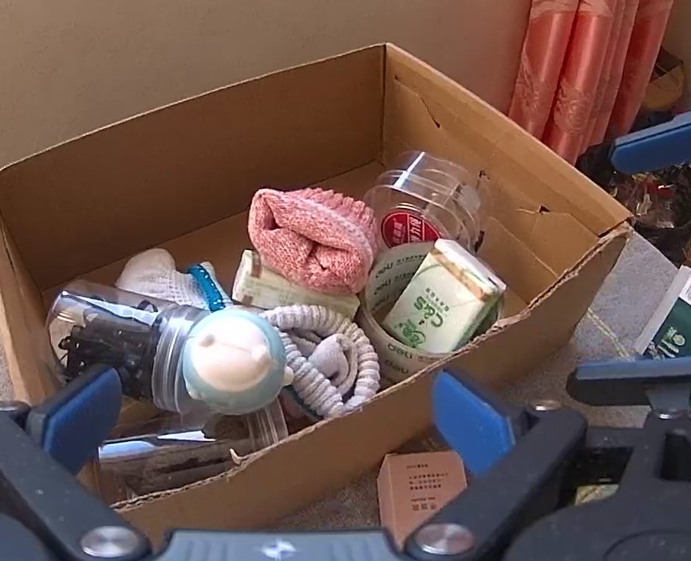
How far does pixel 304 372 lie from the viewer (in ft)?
0.874

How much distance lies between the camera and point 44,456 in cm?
7.6

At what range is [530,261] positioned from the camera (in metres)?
0.351

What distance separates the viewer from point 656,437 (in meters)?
0.083

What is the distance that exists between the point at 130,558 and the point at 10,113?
60.3cm

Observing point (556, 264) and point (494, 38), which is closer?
point (556, 264)

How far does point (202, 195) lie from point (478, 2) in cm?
63.8

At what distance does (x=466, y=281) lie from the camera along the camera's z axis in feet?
0.993

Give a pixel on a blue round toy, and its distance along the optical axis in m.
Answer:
(235, 364), 0.226 m

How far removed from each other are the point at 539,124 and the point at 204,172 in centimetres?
73.1

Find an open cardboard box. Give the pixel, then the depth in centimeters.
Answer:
(208,154), 35.7 centimeters

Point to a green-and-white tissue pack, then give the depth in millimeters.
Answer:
(441, 306), 310 millimeters

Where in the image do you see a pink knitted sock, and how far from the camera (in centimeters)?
[311,238], 27.9 centimeters

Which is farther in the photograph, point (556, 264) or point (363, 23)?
point (363, 23)

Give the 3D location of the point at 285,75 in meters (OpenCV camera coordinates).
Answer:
(-0.037, -0.132, 0.349)

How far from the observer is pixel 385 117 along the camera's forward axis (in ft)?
1.383

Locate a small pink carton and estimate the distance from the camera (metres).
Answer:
(418,490), 0.255 metres

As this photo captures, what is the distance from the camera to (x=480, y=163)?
0.356 meters

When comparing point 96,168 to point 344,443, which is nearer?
point 344,443

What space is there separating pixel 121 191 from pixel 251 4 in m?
0.374

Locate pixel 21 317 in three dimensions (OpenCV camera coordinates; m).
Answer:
(-0.149, 0.019, 0.234)

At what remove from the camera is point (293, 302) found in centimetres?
29.1
